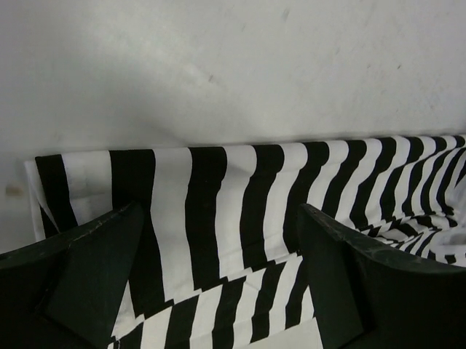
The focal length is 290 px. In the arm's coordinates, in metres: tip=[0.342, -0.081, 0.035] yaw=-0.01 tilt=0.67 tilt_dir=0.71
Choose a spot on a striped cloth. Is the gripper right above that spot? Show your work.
Striped cloth: pixel (220, 205)
Where the gripper would land: (202, 194)
Error right in the image ~ 0.012 m
Error up in the image ~ -0.012 m
Image right, in the arm's axes = (cos(yaw), sin(yaw)) = (cos(-0.01), sin(-0.01)) = (1.000, -0.010)
Image up, in the arm's axes = (-sin(yaw), cos(yaw)) = (0.010, 1.000)
Move = error right * image right + error up * image up = 0.012 * (1.000, -0.010) + (-0.012) * (0.010, 1.000) = (0.012, -0.012) m
Goal = tip + move = (0.342, -0.081) + (0.012, -0.012) = (0.354, -0.093) m
Length of the move = sqrt(0.012**2 + (-0.012)**2) = 0.017 m
Lined up (within 0.02 m)? 0.017 < 0.02, so yes
